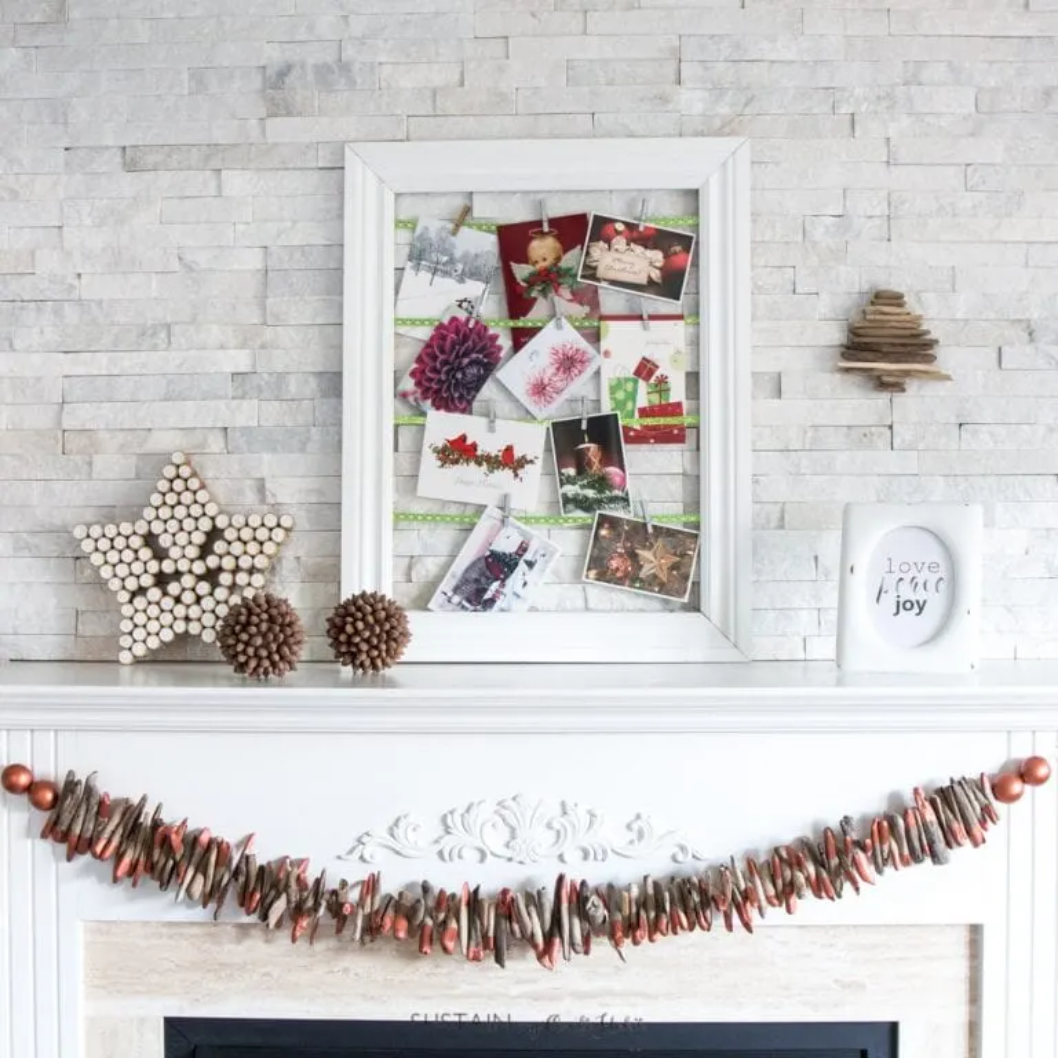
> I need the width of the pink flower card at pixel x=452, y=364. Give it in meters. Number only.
0.09
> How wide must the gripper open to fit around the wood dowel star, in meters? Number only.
0.25
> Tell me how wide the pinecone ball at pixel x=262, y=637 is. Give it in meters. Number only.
0.11
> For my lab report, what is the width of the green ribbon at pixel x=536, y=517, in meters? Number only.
0.01
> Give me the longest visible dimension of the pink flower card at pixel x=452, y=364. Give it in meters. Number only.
0.14
